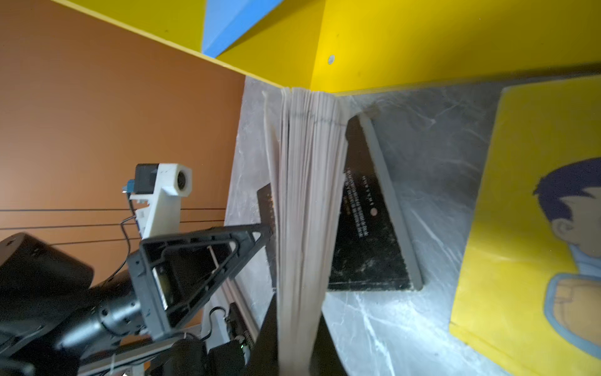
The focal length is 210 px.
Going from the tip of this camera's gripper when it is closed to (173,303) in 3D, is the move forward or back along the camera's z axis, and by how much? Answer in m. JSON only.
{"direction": "forward", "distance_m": 0.059}

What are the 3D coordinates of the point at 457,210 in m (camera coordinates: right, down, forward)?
(0.115, 0.018, 0.148)

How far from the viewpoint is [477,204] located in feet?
0.42

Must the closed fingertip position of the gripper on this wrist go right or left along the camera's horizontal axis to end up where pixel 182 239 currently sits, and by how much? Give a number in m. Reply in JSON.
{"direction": "left", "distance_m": 0.084}

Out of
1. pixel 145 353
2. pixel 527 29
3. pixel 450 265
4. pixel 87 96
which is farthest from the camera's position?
pixel 145 353

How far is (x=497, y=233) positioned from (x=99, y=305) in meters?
0.30

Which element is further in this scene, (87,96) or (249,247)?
(87,96)

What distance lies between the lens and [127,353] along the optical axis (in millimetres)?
576

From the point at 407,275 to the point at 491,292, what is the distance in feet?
0.15

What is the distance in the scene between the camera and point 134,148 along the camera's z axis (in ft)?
1.54

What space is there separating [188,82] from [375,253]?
509mm

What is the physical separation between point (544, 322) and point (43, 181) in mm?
692

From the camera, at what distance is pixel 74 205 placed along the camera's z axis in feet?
1.46

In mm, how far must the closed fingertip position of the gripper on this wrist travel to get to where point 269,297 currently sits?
290

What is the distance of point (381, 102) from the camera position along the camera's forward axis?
0.664 feet

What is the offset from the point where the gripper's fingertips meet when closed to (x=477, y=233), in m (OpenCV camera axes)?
(0.112, -0.021, 0.033)

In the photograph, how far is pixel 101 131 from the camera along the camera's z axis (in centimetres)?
43.6

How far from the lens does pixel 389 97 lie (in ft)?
0.64

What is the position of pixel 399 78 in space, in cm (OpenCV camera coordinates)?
(8.9, -8.1, 17.6)

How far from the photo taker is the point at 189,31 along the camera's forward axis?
0.19 meters

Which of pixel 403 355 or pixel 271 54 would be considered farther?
pixel 271 54

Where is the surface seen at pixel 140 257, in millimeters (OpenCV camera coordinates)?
(-114, 53, 158)

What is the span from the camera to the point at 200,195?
56.5 cm

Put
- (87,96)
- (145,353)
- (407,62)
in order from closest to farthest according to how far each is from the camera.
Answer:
(407,62), (87,96), (145,353)

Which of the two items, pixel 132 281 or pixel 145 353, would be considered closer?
pixel 132 281

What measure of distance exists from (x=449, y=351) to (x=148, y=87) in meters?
0.60

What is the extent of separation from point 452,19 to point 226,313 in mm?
587
